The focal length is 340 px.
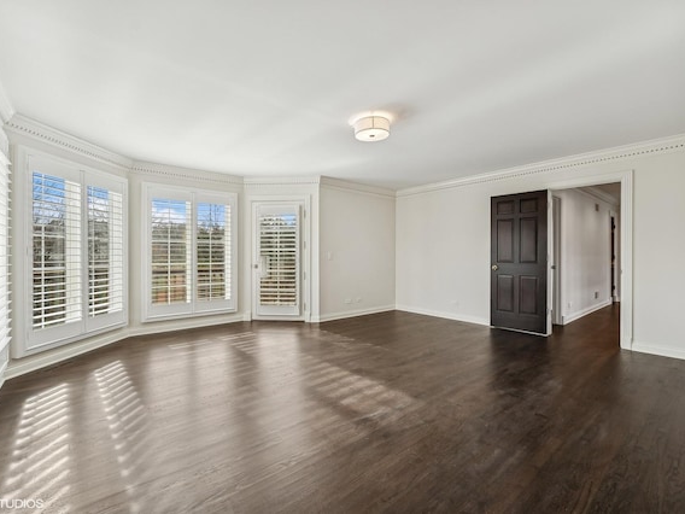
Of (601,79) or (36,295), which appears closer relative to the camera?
(601,79)

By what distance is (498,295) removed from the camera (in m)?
5.50

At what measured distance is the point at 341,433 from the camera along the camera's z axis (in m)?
2.30

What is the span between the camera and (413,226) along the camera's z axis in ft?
22.5

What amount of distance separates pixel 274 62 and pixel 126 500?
271 centimetres

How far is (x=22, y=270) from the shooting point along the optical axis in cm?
323

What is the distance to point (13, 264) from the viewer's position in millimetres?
3172

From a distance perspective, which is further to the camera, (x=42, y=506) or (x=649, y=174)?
(x=649, y=174)

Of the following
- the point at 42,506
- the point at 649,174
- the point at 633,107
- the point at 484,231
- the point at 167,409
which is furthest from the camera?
the point at 484,231

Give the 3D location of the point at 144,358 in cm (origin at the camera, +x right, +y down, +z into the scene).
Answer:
(-228, 117, 377)

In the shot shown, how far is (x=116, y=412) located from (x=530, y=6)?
379 centimetres

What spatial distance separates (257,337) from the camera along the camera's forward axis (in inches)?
188

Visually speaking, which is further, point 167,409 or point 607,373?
point 607,373

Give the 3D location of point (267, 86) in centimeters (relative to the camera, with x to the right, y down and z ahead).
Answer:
(-60, -134, 263)

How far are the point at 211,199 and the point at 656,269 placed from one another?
240 inches

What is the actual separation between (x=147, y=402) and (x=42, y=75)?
2.64 metres

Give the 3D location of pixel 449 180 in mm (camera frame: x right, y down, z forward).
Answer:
(1888, -1363, 6072)

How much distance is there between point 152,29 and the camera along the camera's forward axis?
6.39 feet

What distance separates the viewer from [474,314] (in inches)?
232

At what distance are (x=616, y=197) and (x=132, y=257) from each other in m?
9.51

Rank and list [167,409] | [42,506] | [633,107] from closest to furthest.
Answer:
1. [42,506]
2. [167,409]
3. [633,107]

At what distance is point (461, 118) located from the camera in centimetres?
330

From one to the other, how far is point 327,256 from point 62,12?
4600 mm
